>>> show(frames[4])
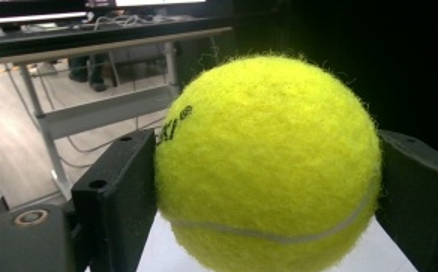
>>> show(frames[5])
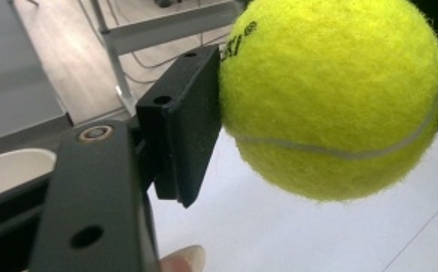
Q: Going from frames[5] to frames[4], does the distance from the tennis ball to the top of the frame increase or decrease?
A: increase
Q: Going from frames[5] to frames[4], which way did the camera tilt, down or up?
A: up
